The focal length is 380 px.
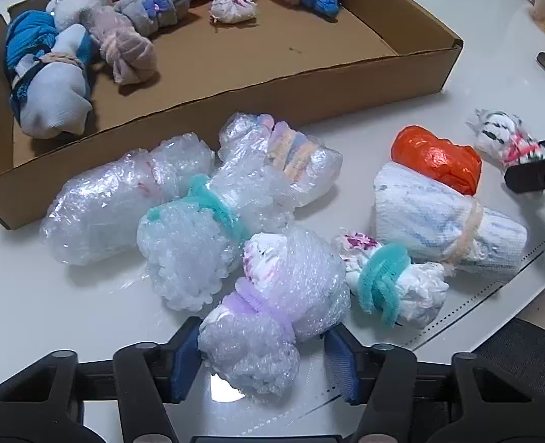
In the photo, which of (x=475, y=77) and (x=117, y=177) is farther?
(x=475, y=77)

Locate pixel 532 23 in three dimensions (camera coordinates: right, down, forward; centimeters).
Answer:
(35.2, -27.4, 37.8)

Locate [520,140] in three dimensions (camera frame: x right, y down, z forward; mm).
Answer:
(150, -51, 193)

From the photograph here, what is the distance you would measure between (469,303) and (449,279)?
0.052 ft

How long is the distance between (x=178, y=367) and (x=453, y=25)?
39.4 centimetres

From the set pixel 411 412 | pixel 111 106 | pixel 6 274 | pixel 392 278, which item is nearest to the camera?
pixel 411 412

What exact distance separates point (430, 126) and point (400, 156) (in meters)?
0.064

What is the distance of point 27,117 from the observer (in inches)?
6.85

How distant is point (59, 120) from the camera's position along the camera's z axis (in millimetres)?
177

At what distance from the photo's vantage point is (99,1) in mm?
229

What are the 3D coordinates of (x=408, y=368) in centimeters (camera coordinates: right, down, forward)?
(3.4, 3.6, 8.5)

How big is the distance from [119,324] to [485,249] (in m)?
0.167

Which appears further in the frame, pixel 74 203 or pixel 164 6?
pixel 164 6

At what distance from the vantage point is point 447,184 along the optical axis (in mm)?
172

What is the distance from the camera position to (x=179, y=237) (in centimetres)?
13.0

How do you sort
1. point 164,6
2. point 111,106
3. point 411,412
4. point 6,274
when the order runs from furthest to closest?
point 164,6 > point 111,106 > point 6,274 > point 411,412

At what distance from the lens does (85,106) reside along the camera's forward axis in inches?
7.50

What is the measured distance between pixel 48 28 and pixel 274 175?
0.204 metres

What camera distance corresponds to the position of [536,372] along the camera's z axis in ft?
0.486

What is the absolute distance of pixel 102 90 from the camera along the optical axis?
23.0 centimetres

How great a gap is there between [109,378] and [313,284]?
2.81 inches

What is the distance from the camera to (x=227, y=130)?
0.588 feet

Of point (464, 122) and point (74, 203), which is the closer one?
point (74, 203)
